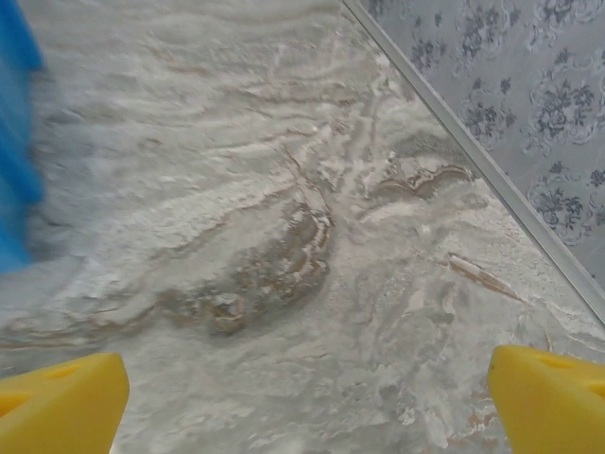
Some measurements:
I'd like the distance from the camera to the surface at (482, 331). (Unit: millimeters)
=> Approximately 214 mm
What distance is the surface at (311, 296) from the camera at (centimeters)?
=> Approximately 21.3 cm
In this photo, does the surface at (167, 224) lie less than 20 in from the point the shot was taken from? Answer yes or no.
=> Yes
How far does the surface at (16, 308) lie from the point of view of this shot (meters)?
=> Approximately 0.189 m
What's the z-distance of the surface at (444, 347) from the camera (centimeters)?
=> Approximately 20.6 cm
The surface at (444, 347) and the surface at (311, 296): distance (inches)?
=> Approximately 3.1 in
